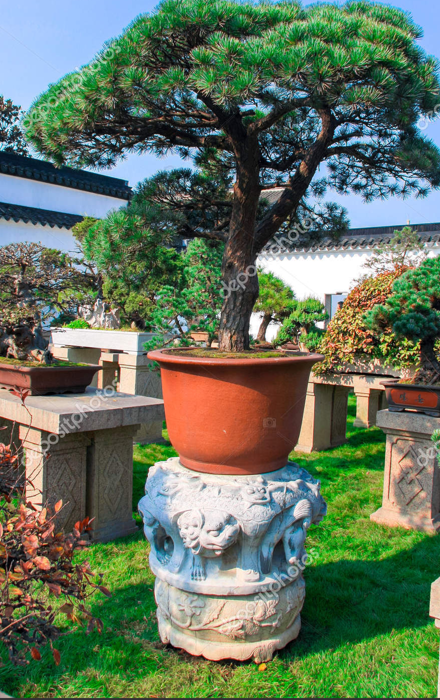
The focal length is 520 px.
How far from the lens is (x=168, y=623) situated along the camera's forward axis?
2.08m

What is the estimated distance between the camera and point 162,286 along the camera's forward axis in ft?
15.2

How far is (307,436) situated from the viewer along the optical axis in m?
4.88

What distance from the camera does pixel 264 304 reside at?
6.60 metres

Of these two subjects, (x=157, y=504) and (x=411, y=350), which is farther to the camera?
(x=411, y=350)

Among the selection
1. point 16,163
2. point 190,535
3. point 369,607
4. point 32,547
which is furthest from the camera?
point 16,163

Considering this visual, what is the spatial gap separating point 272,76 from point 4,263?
234 cm

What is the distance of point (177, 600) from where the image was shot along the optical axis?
2010 millimetres

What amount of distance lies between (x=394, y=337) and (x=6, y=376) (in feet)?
9.39

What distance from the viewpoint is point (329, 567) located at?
9.15 feet

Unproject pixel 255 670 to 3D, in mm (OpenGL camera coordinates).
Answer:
(128, -1157, -1959)

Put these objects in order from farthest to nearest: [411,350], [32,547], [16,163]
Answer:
[16,163] → [411,350] → [32,547]

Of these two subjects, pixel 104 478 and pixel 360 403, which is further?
pixel 360 403

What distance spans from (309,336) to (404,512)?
228 cm

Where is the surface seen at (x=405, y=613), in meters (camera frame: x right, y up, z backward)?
(0.81, -1.15, -2.35)

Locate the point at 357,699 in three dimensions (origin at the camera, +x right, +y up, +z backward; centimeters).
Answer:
(44, -111, -172)

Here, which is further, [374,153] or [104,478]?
[104,478]

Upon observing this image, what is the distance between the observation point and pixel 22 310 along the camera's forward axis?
3.22 metres

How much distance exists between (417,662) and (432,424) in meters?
1.55

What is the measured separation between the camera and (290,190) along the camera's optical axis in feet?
7.76

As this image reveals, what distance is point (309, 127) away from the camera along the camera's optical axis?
275 centimetres

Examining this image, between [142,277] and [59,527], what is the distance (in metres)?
1.42

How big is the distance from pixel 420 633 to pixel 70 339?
4.46 m
